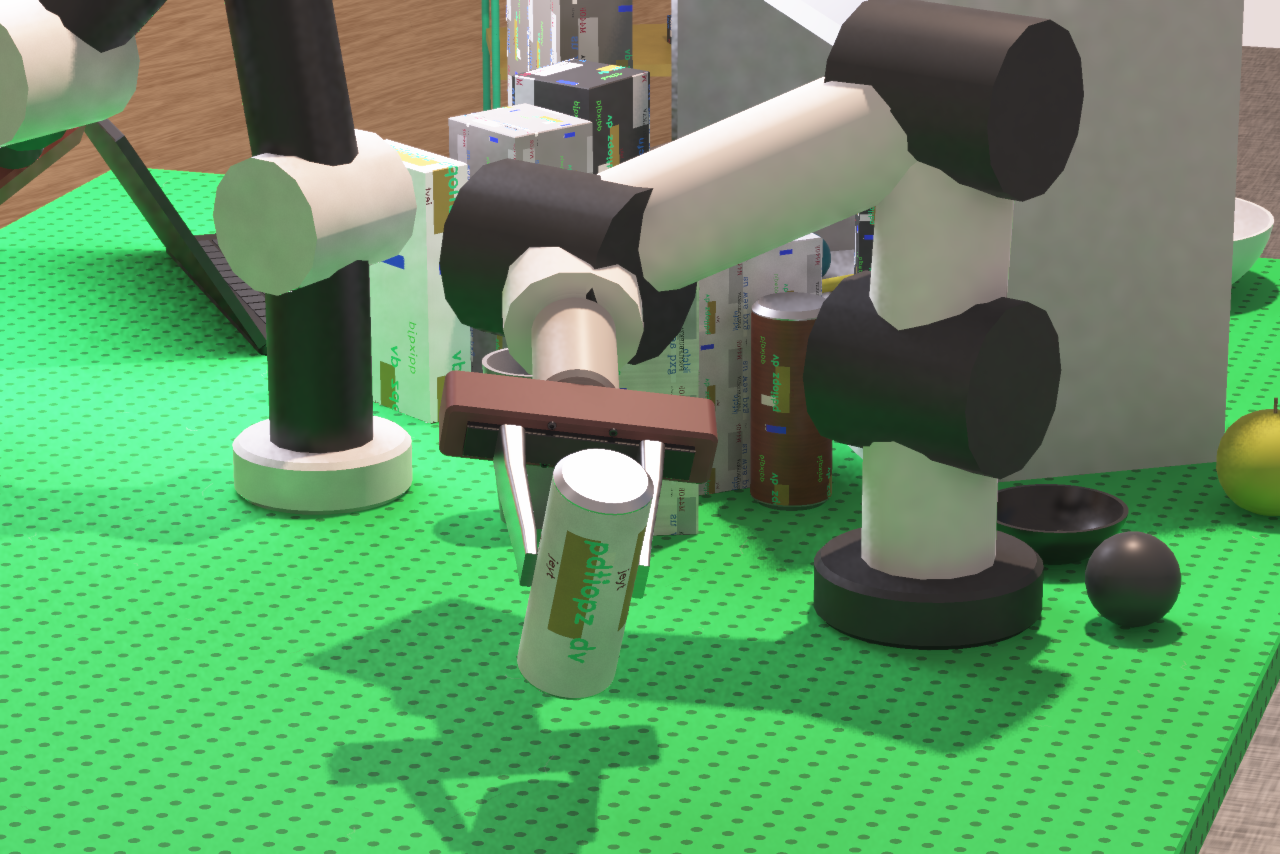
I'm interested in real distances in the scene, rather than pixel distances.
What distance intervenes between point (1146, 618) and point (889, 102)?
0.34m

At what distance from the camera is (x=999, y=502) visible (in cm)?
245.5

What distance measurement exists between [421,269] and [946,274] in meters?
0.53

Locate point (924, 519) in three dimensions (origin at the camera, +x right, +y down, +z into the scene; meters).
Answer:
(0.167, 0.054, 2.280)

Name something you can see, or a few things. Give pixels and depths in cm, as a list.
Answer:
- can (781, 409): 249.1 cm
- ball (1133, 579): 228.1 cm

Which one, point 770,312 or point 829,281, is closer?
point 770,312

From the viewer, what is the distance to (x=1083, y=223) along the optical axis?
253.0cm

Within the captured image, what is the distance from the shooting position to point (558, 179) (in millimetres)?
2263

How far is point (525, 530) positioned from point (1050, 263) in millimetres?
600

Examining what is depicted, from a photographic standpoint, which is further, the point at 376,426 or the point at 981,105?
the point at 376,426

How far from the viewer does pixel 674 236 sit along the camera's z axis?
7.353 feet

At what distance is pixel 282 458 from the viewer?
251.0cm

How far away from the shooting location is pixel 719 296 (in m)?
2.51

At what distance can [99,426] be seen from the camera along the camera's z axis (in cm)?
268.9

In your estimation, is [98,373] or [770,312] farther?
[98,373]

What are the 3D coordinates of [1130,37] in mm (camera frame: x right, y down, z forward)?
(315, -250, 2499)

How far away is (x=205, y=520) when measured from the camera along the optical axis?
98.47 inches

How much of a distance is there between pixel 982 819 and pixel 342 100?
2.308 ft
